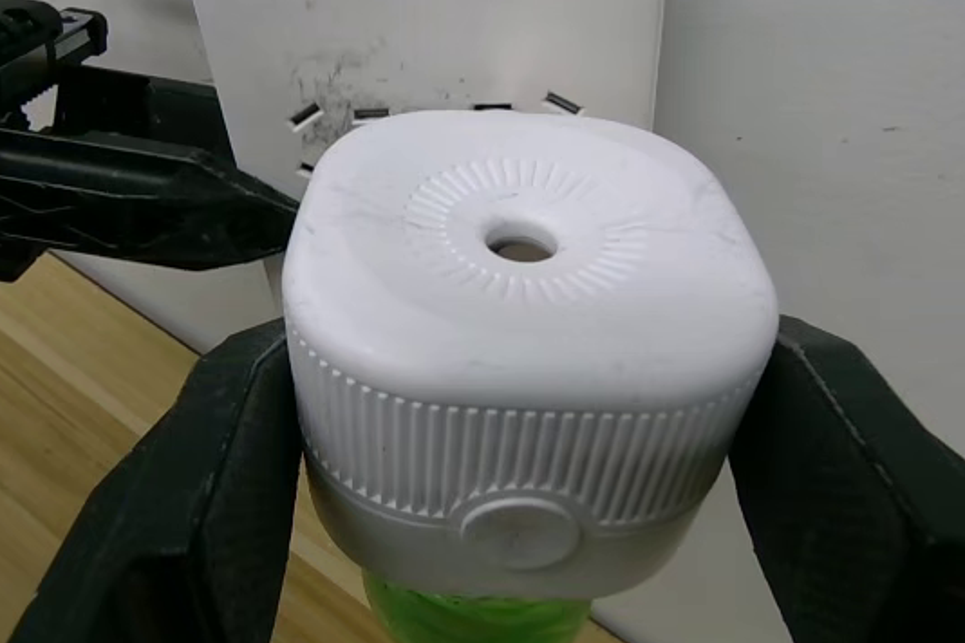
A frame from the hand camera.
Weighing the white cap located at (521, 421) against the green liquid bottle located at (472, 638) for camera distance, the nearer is the white cap.
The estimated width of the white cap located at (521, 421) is 5 centimeters.
